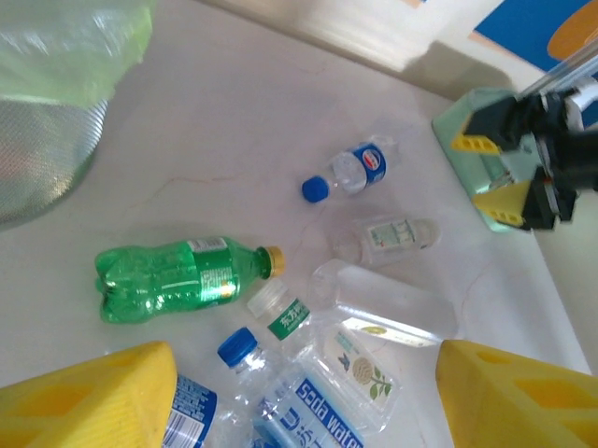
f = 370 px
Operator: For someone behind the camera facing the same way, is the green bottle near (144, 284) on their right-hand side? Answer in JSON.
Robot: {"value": "no"}
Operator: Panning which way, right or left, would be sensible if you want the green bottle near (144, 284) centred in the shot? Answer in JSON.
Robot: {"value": "left"}
